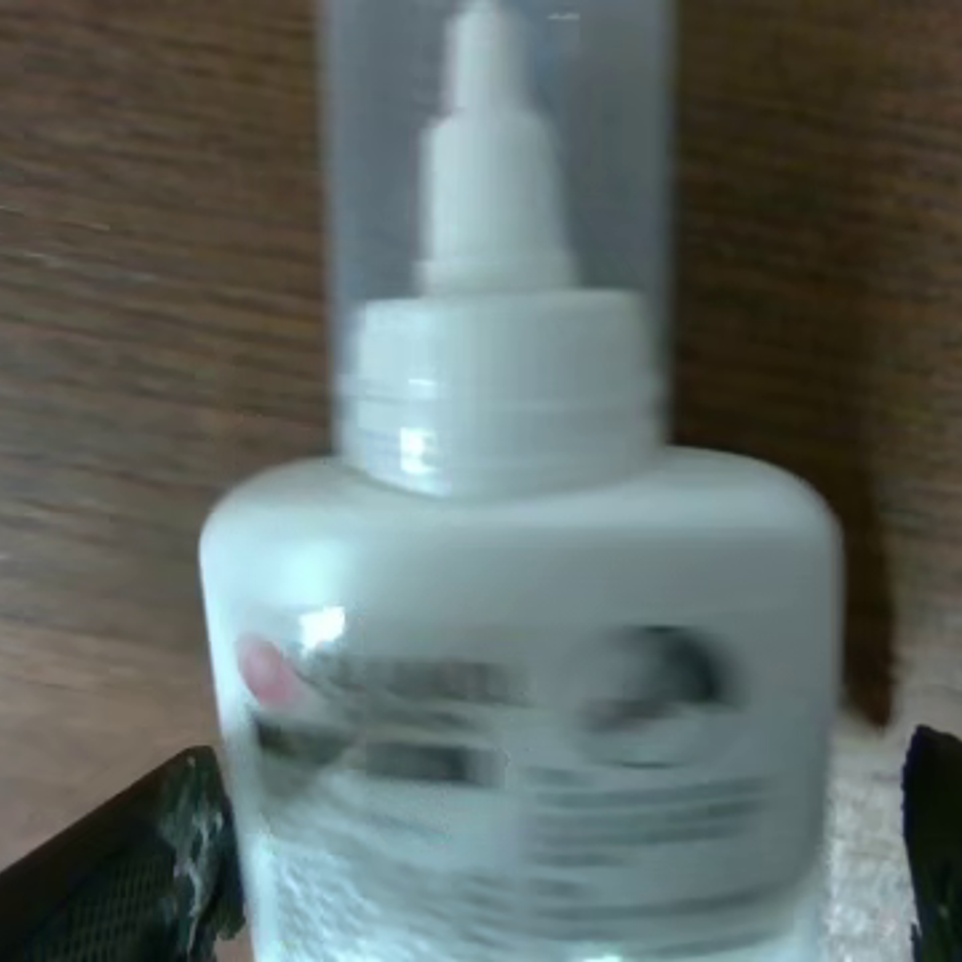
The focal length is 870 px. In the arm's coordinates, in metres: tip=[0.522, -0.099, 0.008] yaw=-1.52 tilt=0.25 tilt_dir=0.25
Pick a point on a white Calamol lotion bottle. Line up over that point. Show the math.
White Calamol lotion bottle: pixel (522, 591)
Spot straight below the gripper: (527, 796)
Offset right in the image: about 0.000 m
Offset up in the image: about 0.029 m
Image right, in the arm's axes = (cos(yaw), sin(yaw)) = (cos(-1.52), sin(-1.52)) = (0.051, -0.999)
Image up, in the arm's axes = (-sin(yaw), cos(yaw)) = (0.999, 0.051)
Move = offset right * image right + offset up * image up = 0.000 * (0.051, -0.999) + 0.029 * (0.999, 0.051) = (0.029, 0.001) m
New position = tip + move = (0.522, -0.099) + (0.029, 0.001) = (0.551, -0.098) m
Distance to move = sqrt(0.029^2 + 0.001^2) = 0.029 m
Lined up to begin with (within 0.02 m)? 0.029 >= 0.02, so no
